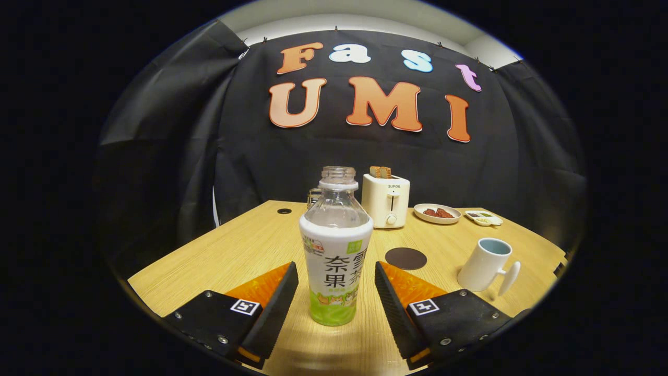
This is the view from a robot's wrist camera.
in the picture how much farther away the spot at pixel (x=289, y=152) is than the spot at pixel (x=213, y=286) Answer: about 56.5 cm
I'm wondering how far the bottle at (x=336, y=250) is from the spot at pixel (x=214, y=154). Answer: about 90.7 cm
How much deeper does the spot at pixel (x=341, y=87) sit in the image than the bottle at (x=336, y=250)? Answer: about 54.0 cm
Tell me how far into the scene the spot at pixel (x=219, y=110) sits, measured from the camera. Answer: about 65.3 cm
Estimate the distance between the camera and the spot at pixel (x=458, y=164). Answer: about 70.3 cm
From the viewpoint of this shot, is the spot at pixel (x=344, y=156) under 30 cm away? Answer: no
